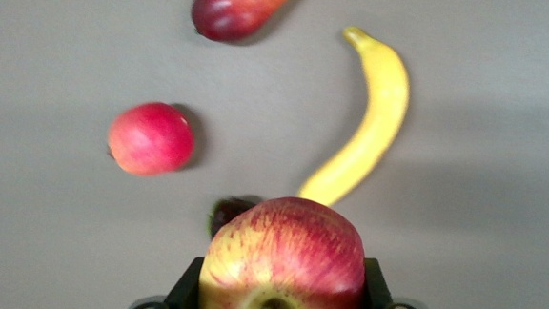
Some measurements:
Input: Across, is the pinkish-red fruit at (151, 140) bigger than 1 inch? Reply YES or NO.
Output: YES.
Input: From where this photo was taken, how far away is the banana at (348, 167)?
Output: I'd estimate 0.363 meters.
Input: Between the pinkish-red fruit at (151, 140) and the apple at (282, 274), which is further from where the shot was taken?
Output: The pinkish-red fruit is deeper.
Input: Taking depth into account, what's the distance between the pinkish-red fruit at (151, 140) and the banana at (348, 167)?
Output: Around 0.191 meters.
